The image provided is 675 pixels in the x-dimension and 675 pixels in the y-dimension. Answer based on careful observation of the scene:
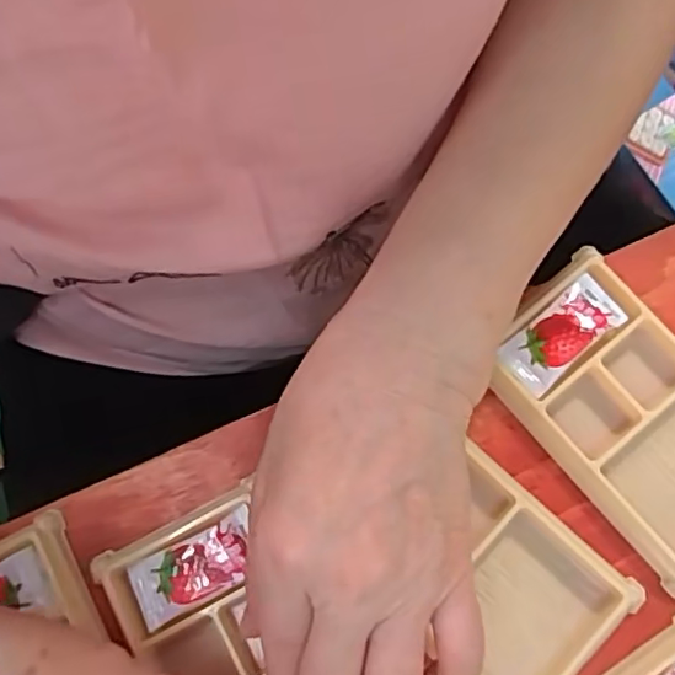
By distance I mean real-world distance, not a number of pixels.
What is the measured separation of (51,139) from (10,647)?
160 mm

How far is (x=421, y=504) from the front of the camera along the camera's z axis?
23.2cm

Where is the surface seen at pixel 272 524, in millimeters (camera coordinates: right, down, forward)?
(-20, 61, 226)

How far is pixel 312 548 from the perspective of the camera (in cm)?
22.0

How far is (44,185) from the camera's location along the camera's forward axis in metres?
0.262

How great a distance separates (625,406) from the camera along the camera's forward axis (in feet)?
0.987

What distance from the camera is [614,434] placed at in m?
0.299

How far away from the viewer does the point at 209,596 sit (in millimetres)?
285

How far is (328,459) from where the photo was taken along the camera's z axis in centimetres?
23.1

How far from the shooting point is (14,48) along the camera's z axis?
222mm

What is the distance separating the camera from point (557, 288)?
315 mm

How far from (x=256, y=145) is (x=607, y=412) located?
184 mm

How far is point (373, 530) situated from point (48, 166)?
16.6 centimetres

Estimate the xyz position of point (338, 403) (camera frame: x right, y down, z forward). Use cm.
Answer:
(0.1, 2.4, 23.9)

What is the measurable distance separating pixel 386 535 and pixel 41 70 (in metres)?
0.178

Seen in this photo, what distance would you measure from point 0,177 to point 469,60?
16.6cm

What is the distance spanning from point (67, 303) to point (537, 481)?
0.791 feet

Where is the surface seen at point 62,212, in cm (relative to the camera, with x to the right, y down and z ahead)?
(-10.1, -4.5, 27.6)
